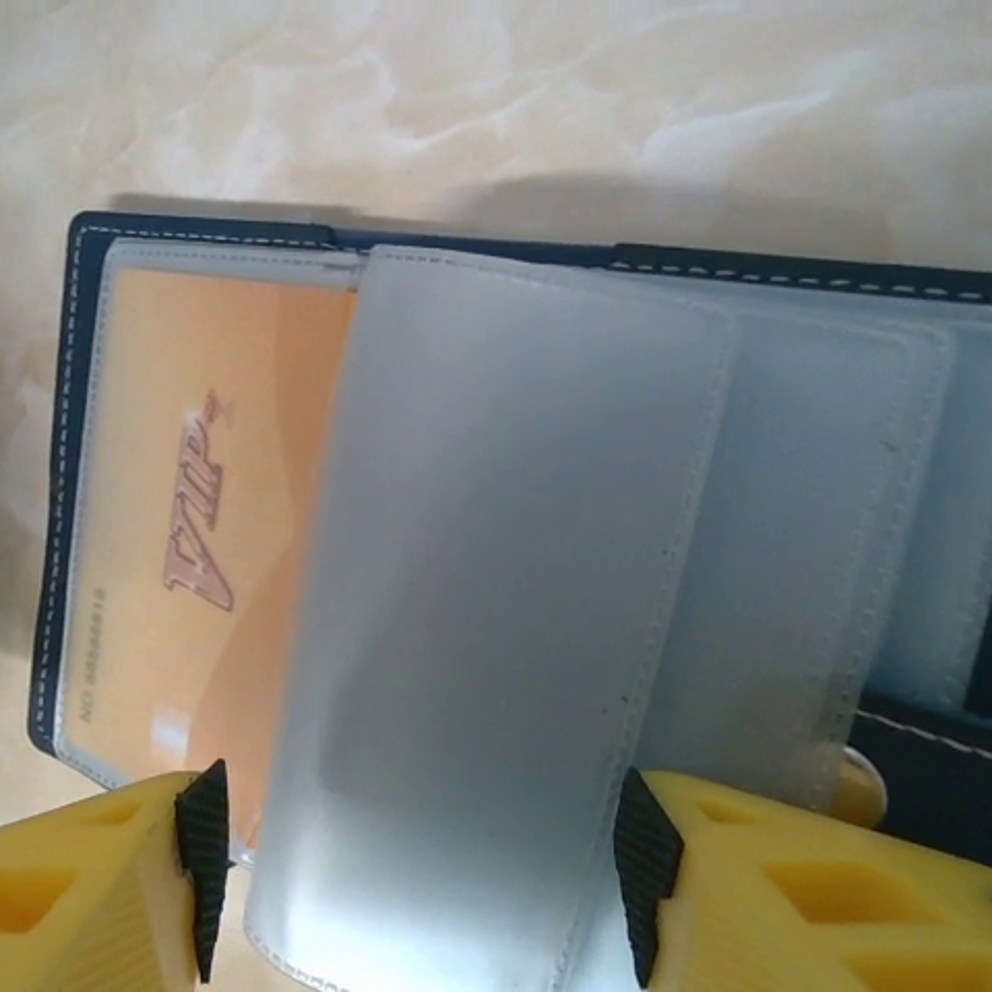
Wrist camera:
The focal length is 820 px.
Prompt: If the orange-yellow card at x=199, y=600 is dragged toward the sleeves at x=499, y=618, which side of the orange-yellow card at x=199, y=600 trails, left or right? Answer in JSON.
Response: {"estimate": "left"}

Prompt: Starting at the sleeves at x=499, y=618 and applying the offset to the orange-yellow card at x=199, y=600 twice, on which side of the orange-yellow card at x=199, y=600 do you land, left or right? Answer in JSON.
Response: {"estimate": "left"}

